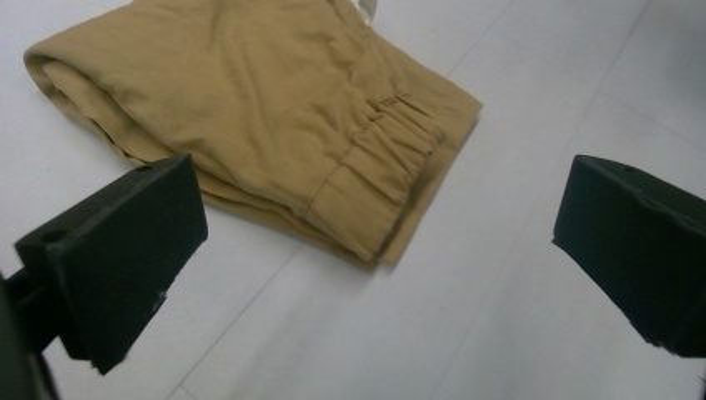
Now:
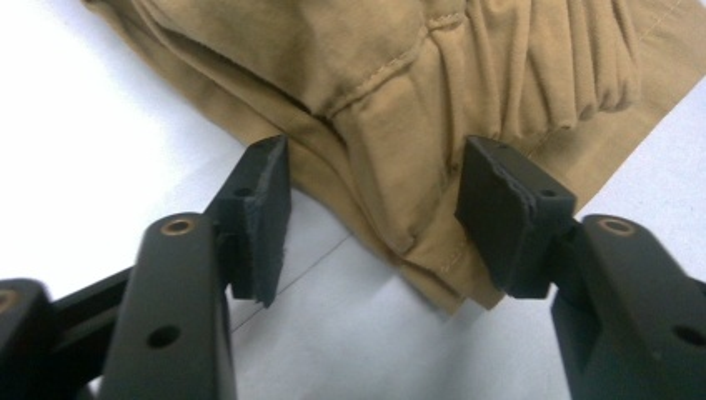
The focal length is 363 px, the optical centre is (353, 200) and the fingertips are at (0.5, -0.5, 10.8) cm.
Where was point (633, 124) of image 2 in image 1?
[446, 156]
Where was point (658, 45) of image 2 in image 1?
[447, 114]
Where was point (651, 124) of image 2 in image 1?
[454, 156]
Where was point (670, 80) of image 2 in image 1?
[457, 131]
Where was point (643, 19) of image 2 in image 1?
[438, 102]
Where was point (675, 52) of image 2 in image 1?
[455, 116]
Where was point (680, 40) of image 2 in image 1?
[456, 109]
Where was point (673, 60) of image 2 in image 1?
[456, 120]
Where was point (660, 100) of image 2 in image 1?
[454, 143]
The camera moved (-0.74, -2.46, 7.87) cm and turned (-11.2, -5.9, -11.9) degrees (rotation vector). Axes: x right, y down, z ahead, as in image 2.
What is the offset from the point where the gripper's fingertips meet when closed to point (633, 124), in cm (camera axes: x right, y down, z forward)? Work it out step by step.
Match in image 1: (446, 156)
Lens distortion: small
Without the rotation = (446, 156) rotated by (11.2, 5.9, 11.9) degrees = (507, 105)
Disparity in x = 507 - 633 = -126 px
Pixels from centre = 507 - 353 = 154 px
Depth = (focal length * move right - pixels from centre * move ahead) / disparity = (363 * (-0.74) - 154 * 7.87) / (-126) = (-268.62 - 1211.98) / (-126) = -1480.6 / (-126) = 11.8 cm
Right of the camera ≈ 9.3 cm
Down from the camera ≈ -2.5 cm
Offset = (right, down, depth) - fingertips = (9.3, -2.5, 11.8) - (0.5, -0.5, 10.8) = (8.8, -2.0, 1.0) cm
If I closed now, would that point be between the fingertips? no
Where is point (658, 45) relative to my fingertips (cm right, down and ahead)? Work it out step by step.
Match in image 1: (447, 114)
Lens distortion: small
Without the rotation = (447, 114) rotated by (11.2, 5.9, 11.9) degrees = (521, 58)
Disparity in x = 521 - 658 = -137 px
Pixels from centre = 521 - 353 = 168 px
Depth = (focal length * move right - pixels from centre * move ahead) / disparity = (363 * (-0.74) - 168 * 7.87) / (-137) = (-268.62 - 1322.16) / (-137) = -1590.78 / (-137) = 11.6 cm
Right of the camera ≈ 9.9 cm
Down from the camera ≈ -5.0 cm
Offset = (right, down, depth) - fingertips = (9.9, -5.0, 11.6) - (0.5, -0.5, 10.8) = (9.4, -4.5, 0.8) cm
If I closed now, would that point be between the fingertips? no
